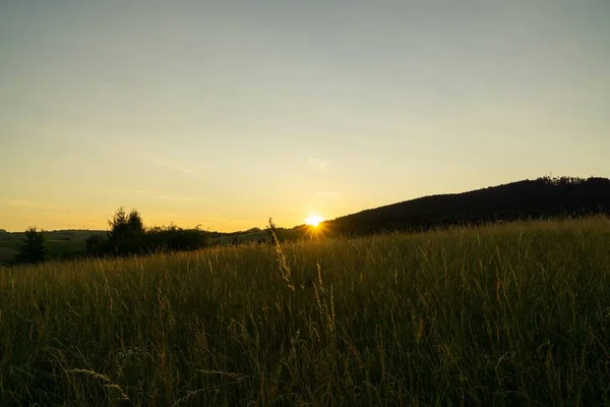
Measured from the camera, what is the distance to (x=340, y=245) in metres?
7.12

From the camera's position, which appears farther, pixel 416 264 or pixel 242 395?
pixel 416 264

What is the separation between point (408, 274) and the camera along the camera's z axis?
12.6ft

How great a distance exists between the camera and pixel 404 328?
264 cm

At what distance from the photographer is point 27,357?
9.12 feet

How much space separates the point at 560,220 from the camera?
34.7 ft

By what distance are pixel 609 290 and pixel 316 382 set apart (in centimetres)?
247

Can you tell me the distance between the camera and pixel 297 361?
2.23 meters

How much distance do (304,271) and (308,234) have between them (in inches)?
288

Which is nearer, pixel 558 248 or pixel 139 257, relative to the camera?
pixel 558 248

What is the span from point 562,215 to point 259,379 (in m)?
13.1

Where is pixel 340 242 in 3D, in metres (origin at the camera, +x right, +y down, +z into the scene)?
(0.72, 0.81, 7.76)

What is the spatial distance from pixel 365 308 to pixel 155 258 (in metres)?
5.66

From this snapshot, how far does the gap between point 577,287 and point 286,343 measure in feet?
7.72

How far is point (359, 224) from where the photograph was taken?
21969 millimetres

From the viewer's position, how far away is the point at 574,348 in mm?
2199

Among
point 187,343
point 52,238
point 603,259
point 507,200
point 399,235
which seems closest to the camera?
point 187,343

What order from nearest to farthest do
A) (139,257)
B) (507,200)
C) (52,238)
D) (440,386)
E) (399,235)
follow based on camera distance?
(440,386), (139,257), (399,235), (507,200), (52,238)

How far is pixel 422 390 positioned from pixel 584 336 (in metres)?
1.19

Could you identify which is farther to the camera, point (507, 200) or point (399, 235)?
point (507, 200)

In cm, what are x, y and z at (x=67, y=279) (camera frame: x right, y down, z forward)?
(-332, 106, 526)

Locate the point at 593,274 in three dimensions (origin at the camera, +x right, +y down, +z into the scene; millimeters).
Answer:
(2552, 626, 3326)

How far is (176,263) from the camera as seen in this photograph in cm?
630
